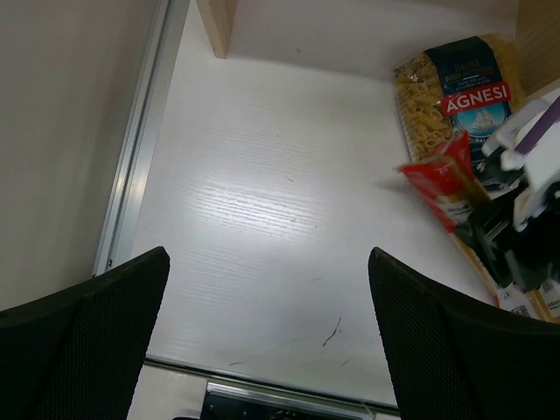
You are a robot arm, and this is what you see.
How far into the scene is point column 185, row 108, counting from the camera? about 443 mm
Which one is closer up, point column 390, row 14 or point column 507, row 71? point column 507, row 71
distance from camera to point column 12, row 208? about 437 mm
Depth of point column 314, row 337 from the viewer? about 419 mm
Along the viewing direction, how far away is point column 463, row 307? about 82 mm
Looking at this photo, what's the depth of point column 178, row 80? about 446 mm
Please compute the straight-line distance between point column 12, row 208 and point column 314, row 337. about 418 mm
